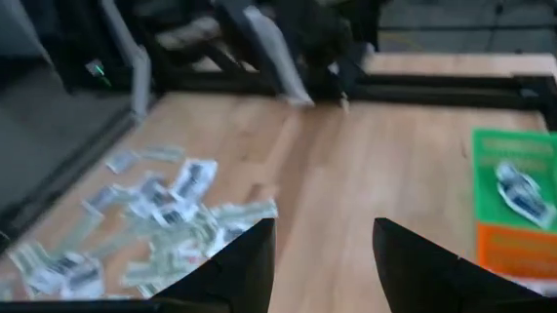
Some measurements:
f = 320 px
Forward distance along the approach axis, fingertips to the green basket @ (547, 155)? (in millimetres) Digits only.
279
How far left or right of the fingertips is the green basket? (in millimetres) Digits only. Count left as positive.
-299
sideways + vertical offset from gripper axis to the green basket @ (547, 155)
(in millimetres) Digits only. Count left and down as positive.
[-299, 58]
